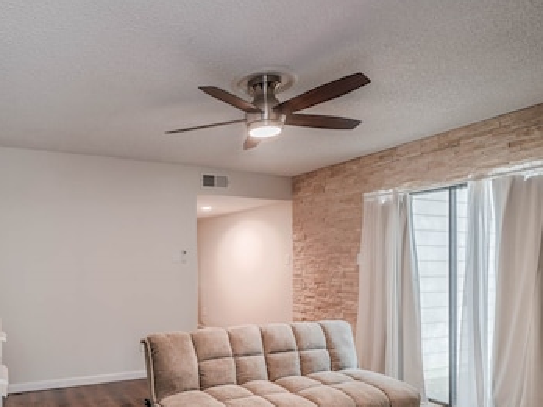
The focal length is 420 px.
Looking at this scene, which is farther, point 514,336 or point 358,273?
point 358,273

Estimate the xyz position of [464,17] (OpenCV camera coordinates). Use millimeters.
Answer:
(889, -872, 2331)

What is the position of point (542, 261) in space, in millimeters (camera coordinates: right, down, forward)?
(1926, 455, 3423)

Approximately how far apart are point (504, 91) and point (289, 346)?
7.81ft

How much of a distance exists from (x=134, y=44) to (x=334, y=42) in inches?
42.2

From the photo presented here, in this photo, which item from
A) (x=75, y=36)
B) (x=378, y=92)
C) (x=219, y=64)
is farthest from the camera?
(x=378, y=92)

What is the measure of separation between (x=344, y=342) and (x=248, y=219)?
10.8 feet

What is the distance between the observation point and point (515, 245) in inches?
141

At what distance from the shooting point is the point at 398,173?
4554mm

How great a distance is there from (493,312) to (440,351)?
83cm

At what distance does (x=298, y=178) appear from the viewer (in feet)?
19.2

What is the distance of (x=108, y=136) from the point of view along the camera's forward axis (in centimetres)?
376

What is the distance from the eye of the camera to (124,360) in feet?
14.1

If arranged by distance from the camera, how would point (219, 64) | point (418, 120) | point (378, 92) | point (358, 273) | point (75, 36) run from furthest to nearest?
point (358, 273) → point (418, 120) → point (378, 92) → point (219, 64) → point (75, 36)

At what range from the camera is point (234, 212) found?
689 centimetres

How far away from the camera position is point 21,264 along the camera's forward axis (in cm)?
382

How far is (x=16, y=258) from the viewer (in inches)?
150

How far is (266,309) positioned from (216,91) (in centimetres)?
437

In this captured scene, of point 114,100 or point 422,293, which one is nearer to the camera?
point 114,100

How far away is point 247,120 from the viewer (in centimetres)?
278

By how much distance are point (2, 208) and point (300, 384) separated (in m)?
3.28

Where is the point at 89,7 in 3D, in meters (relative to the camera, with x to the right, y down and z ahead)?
(-0.85, -0.90, 1.90)

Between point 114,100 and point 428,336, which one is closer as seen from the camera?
point 114,100
